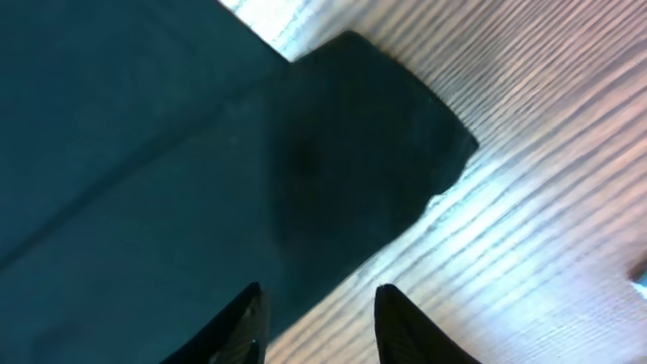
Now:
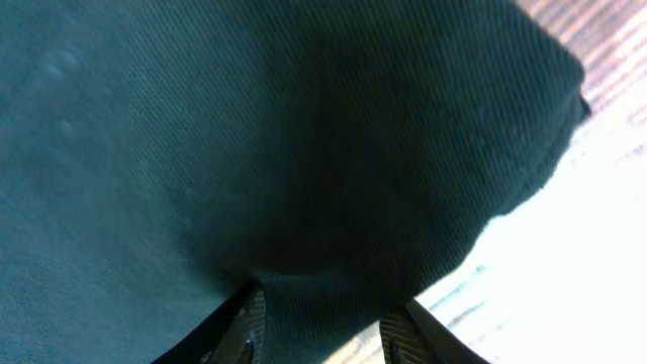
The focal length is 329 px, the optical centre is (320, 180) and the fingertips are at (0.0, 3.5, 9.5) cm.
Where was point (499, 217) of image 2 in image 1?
[436, 195]
